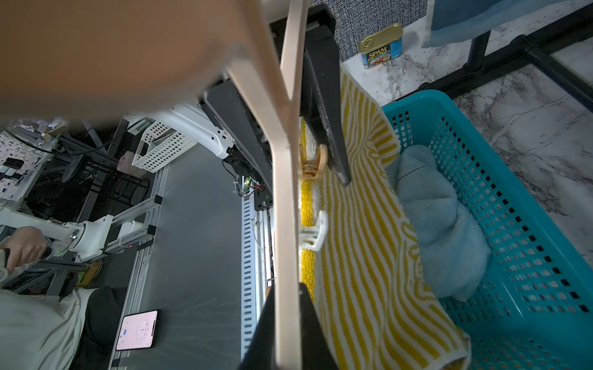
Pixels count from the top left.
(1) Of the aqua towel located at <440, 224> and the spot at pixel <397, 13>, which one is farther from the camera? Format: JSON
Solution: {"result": "spot at pixel <397, 13>"}
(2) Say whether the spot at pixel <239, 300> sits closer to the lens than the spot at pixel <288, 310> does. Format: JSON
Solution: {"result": false}
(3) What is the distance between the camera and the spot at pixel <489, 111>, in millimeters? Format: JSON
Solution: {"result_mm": 380}
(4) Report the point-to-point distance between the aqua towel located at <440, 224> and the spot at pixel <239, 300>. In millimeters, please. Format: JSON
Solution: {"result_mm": 416}
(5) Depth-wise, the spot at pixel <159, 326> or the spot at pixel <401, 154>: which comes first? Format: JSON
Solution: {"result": "spot at pixel <401, 154>"}
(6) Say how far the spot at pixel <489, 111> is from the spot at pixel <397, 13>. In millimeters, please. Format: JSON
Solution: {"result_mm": 386}
